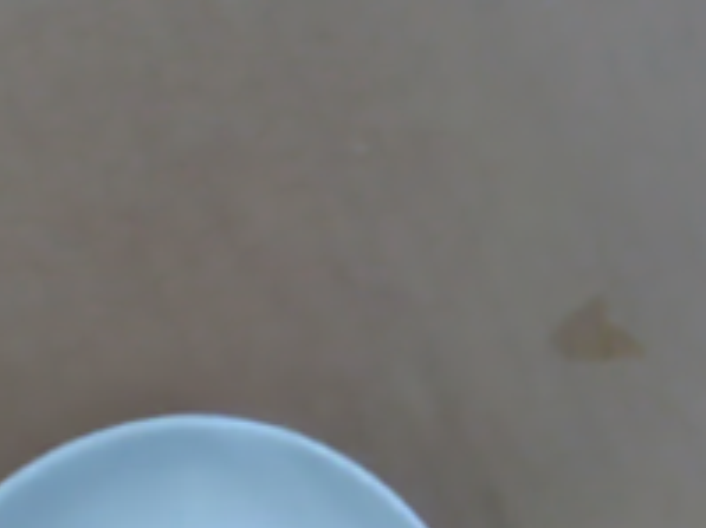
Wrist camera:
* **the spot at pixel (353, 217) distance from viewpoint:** 29.1 cm
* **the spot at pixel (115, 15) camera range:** 28.2 cm
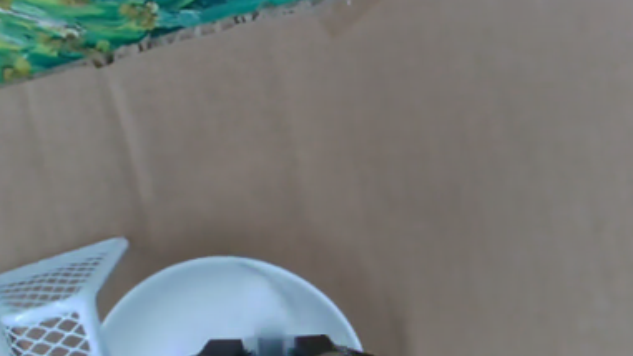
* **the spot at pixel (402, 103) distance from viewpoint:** 27.7 cm
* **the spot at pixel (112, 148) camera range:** 27.7 cm
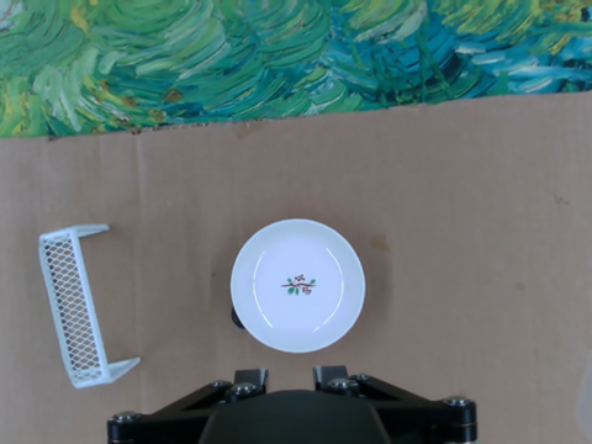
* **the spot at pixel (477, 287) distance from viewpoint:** 43.0 cm
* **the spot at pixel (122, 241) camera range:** 45.9 cm
